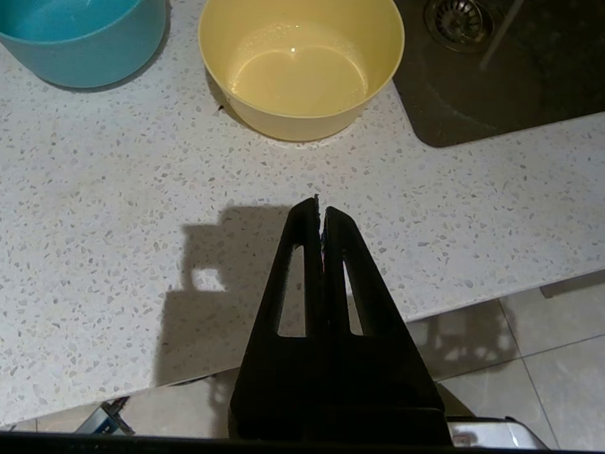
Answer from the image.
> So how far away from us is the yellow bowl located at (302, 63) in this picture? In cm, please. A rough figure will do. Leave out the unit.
30
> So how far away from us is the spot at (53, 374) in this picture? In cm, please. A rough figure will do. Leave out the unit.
22
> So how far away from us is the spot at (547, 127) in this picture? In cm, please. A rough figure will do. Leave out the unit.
30
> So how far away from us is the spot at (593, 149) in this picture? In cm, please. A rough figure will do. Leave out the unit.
30
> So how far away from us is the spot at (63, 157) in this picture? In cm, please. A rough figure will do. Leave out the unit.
27
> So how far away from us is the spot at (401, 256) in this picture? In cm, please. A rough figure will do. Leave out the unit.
26
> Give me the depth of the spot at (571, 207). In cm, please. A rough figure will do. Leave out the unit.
28
